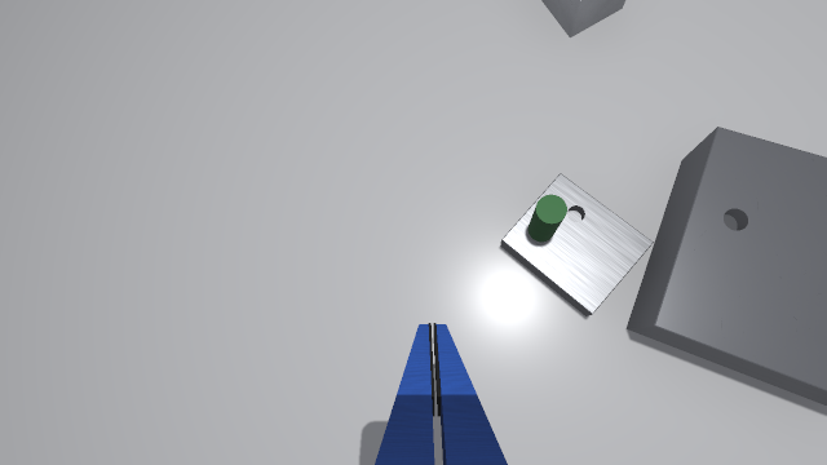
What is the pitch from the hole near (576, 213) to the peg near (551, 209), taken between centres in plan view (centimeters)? 2.3
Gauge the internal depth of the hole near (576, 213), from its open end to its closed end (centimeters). 1.1
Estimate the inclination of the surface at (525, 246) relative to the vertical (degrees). 89
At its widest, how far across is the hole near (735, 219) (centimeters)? 1.2
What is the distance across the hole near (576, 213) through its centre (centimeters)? 1.1
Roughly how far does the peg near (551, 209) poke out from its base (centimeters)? 4.6
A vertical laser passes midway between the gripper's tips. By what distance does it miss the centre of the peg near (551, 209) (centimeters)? 8.6
